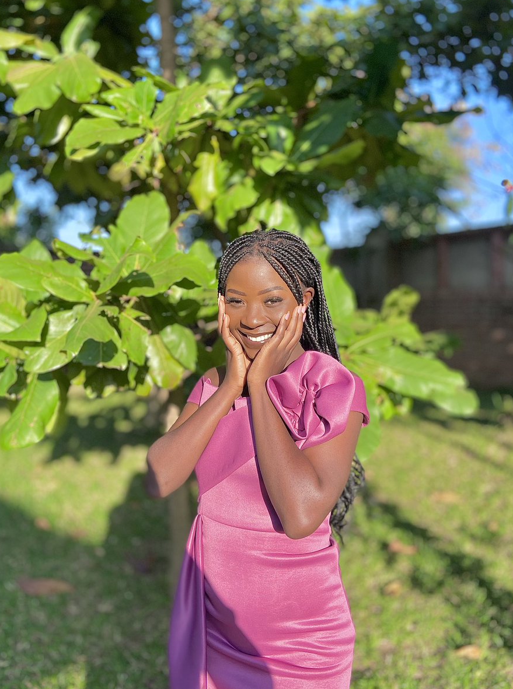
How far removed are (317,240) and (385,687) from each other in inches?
72.7

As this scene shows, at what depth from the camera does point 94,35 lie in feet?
10.1

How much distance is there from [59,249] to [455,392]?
4.35 ft

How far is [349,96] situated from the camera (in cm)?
261

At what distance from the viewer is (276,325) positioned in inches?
57.7

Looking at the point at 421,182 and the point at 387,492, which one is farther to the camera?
the point at 421,182

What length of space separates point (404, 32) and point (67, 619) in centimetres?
367

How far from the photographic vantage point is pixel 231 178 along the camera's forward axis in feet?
7.77

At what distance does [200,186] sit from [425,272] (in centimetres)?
719

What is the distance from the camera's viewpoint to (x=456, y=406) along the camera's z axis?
83.4 inches

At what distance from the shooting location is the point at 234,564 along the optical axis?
58.6 inches

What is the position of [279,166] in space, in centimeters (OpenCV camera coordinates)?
(8, -57, 211)

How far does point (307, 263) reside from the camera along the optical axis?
1541 mm

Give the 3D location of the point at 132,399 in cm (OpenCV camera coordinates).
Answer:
(-147, 65, 776)

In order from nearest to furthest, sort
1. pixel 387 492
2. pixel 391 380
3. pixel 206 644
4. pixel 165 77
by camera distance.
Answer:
pixel 206 644, pixel 391 380, pixel 165 77, pixel 387 492

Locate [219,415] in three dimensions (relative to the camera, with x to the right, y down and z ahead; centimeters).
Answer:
(-8, 16, 144)

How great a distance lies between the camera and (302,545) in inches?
57.7

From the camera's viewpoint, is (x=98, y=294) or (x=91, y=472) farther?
(x=91, y=472)

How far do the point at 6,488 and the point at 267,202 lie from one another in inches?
150

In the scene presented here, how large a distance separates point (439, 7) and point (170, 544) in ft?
10.6

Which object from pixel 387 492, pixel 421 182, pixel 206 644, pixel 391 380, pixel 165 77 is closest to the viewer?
pixel 206 644

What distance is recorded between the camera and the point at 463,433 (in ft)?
20.7

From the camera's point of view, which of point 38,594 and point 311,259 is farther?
point 38,594
